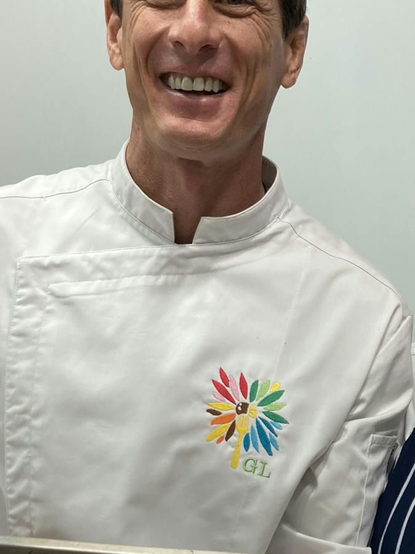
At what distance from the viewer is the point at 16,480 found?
3.78 ft

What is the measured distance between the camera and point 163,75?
3.66 feet

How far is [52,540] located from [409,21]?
1462 mm

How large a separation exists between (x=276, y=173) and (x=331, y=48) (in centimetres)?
98

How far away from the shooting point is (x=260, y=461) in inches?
44.0

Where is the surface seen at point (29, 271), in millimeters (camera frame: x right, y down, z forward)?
(-222, -4, 1191)

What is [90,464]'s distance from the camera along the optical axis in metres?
1.13

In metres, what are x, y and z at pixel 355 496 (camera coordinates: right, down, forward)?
(0.19, 0.28, 1.15)

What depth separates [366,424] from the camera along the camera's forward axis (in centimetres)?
116

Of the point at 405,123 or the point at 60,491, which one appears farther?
the point at 405,123

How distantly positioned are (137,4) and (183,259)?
299mm

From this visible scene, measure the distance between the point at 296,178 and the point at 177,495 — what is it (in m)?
1.25

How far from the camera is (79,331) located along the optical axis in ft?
3.82

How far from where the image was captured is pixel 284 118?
2237mm

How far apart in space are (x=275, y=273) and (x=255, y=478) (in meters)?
0.27

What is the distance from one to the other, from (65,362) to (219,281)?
8.5 inches

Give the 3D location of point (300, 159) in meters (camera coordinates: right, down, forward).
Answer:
(0.22, -0.28, 2.23)

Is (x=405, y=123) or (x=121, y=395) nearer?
(x=121, y=395)

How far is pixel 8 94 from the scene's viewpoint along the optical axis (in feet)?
9.43

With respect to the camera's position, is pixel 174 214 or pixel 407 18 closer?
pixel 174 214

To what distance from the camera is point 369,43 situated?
2.08 meters
